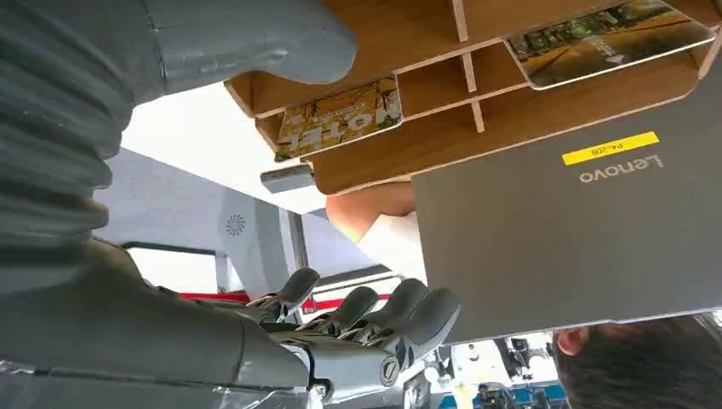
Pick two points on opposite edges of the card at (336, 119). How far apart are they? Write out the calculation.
True size ≈ 5.5 cm
Edges: (279, 138), (400, 99)
Apparent size = √((400 − 279)² + (138 − 99)²) = 127 px
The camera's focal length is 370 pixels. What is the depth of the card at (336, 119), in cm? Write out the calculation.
Depth = focal length × true size / apparent size = 370 × 5.5 / 127 = 16.0 cm
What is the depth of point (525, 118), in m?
0.188
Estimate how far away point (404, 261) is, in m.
0.633
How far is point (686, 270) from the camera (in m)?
0.262
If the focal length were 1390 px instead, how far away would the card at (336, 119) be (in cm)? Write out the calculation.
Depth = focal length × true size / apparent size = 1390 × 5.5 / 127 = 60.2 cm
